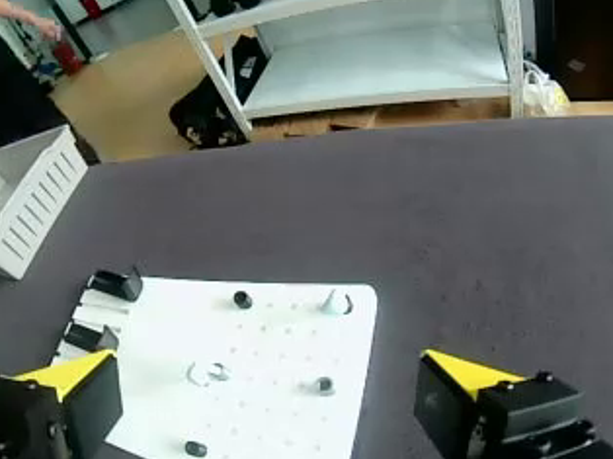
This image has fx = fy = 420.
distance camera the board located at (x=266, y=348)
1: 29.0cm
2: 20.4cm
=> 1
Distance of pixel (x=397, y=145) from the lens?
1: 18.3cm
2: 38.7cm
=> 2
Estimate the true distance between the board located at (x=266, y=348) and pixel (x=326, y=401).
1: 20.4cm
2: 13.7cm
3: 6.2cm
4: 9.3cm
=> 3
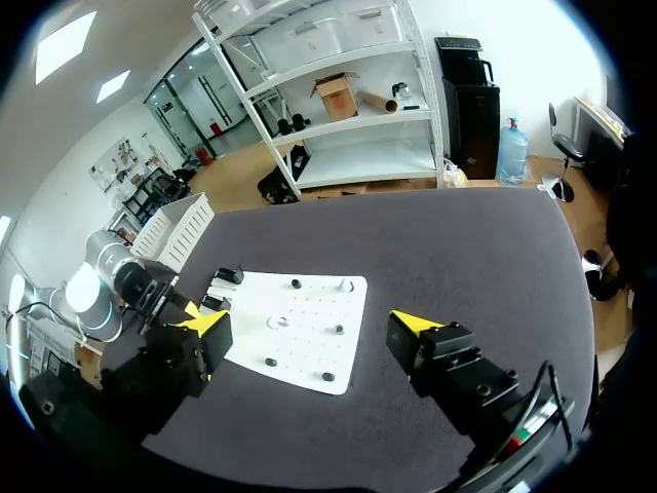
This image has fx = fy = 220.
distance camera pixel (x=182, y=286)
1: 44.2cm
2: 86.9cm
=> 1
Distance of the board located at (x=308, y=339) from the lens?
1: 25.9cm
2: 55.8cm
3: 5.5cm
4: 12.0cm
=> 1
Estimate the true distance between the board located at (x=308, y=339) and pixel (x=320, y=71).
1: 169.8cm
2: 100.2cm
=> 1
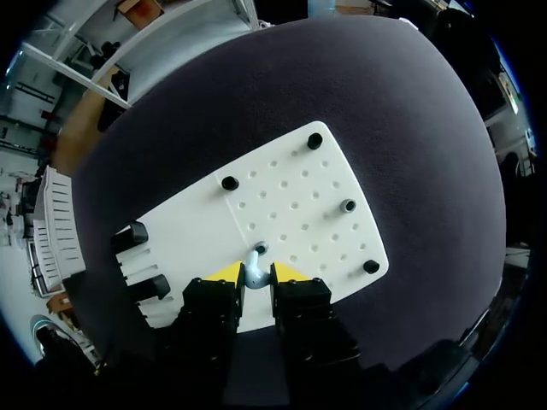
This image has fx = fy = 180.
distance camera the board located at (x=299, y=196)
1: 24.5cm
2: 9.1cm
3: 5.6cm
4: 15.0cm
=> 4
Distance of pixel (x=363, y=256) from the lens?
1: 24.5cm
2: 13.8cm
=> 2
Estimate the true distance between the board located at (x=299, y=196) and pixel (x=367, y=103).
1: 5.9cm
2: 12.7cm
=> 2
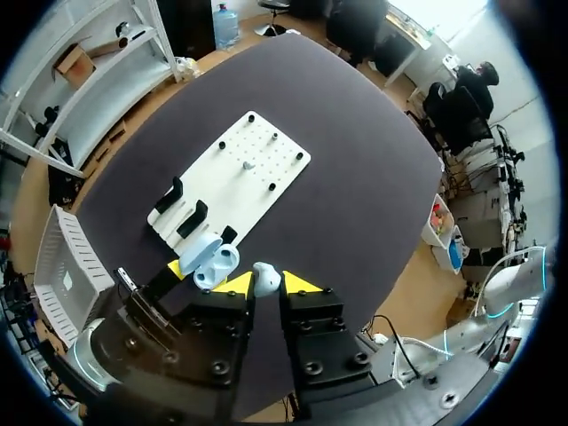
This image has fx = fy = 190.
distance camera the small light-blue earbud located at (x=266, y=275)
1: 10.4cm
2: 4.9cm
3: 1.1cm
4: 2.3cm
=> 1
Distance of the open case located at (x=214, y=261) from the lens?
1: 58.9cm
2: 16.0cm
3: 30.7cm
=> 2
Estimate the true distance between the open case located at (x=214, y=261) and pixel (x=216, y=241).
1: 1.1cm
2: 2.2cm
=> 2
